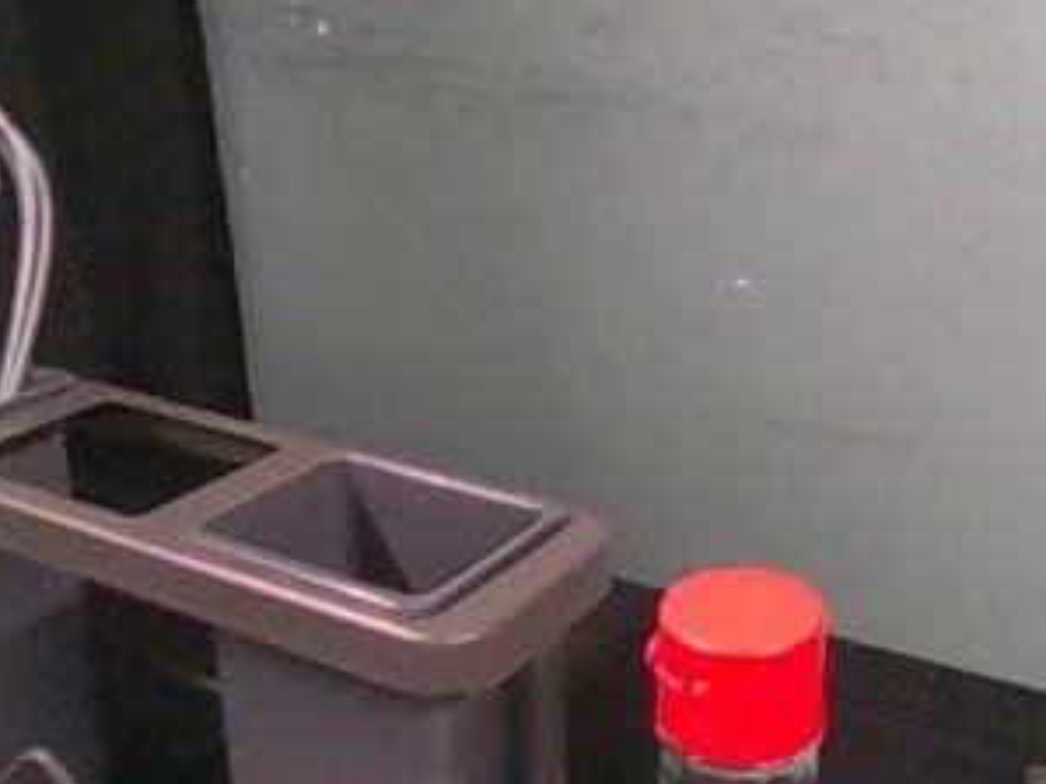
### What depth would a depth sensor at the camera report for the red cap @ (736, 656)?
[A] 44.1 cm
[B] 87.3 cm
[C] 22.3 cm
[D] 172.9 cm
C

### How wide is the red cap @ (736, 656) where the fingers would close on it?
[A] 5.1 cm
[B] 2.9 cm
B

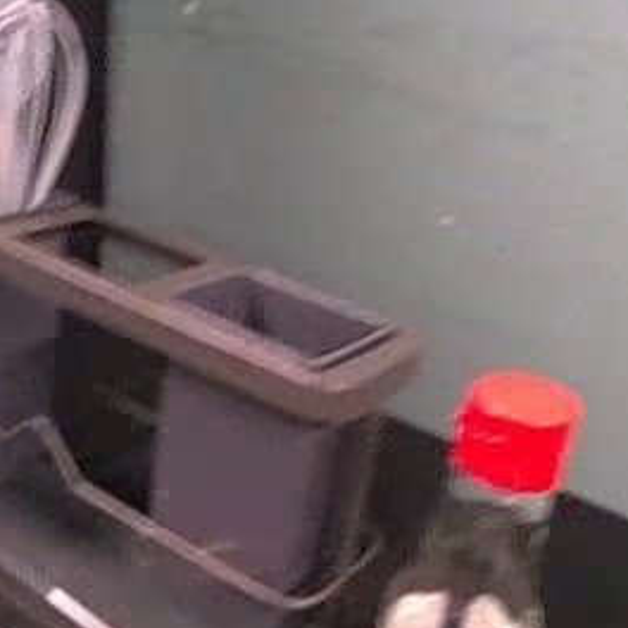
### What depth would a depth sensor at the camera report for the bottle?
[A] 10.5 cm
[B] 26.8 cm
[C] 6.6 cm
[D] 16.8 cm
B

